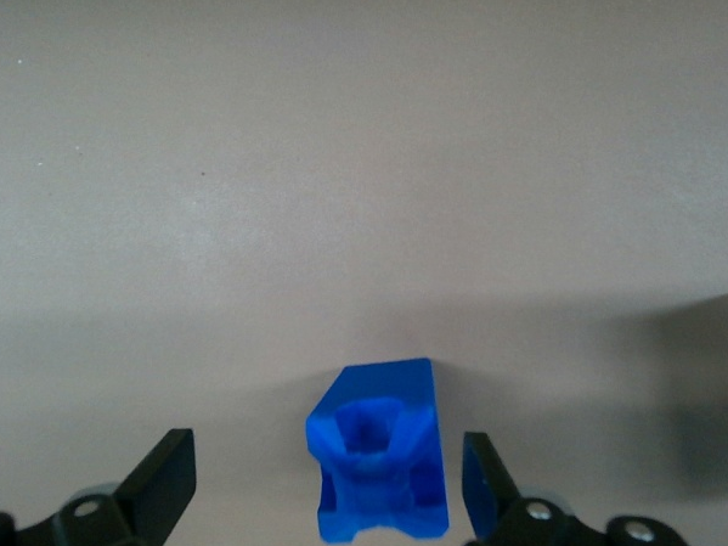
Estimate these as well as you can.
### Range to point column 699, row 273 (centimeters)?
about 21.9 centimeters

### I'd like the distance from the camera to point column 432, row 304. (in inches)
about 9.2 inches

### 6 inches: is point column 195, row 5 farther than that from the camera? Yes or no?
yes

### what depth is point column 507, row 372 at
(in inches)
about 9.0 inches

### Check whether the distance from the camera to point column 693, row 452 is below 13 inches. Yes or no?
yes

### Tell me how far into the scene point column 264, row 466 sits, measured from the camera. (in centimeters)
about 24.4 centimeters

